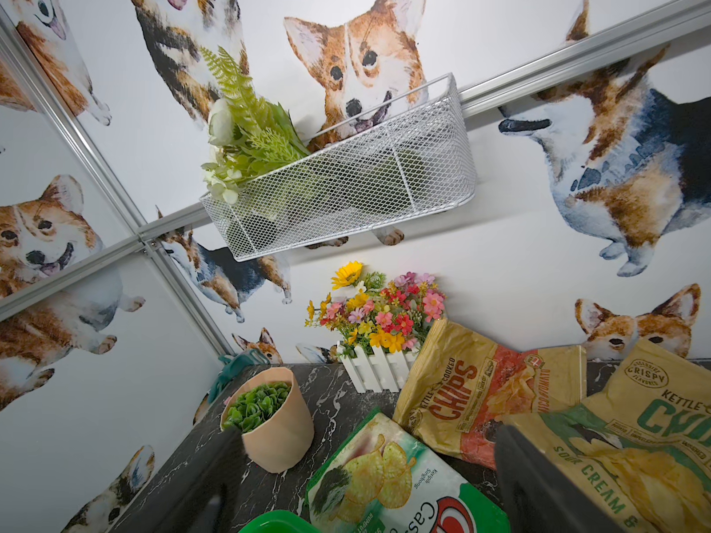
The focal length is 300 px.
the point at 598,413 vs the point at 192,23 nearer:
The point at 598,413.
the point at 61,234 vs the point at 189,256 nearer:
The point at 61,234.
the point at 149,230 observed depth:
73.6 cm.
